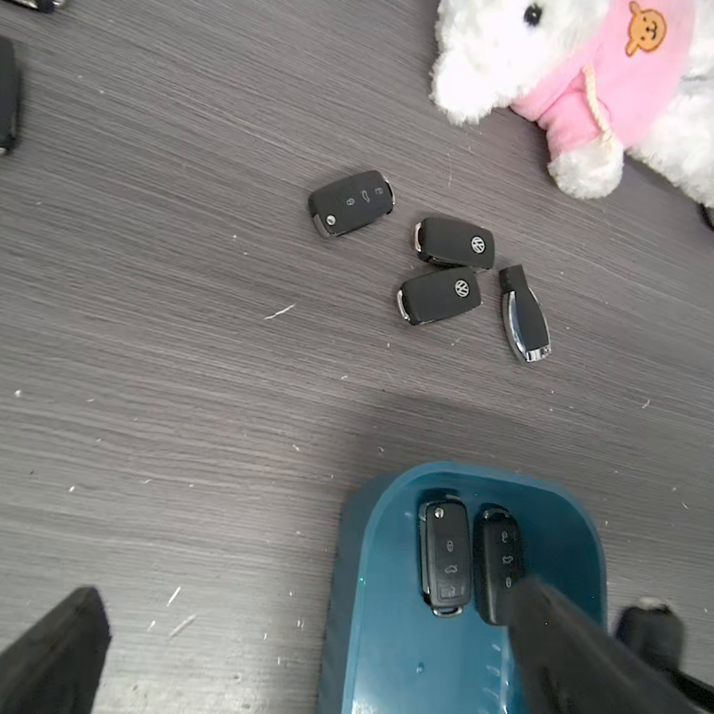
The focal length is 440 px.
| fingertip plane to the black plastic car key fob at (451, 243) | 280 millimetres |
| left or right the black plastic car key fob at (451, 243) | Right |
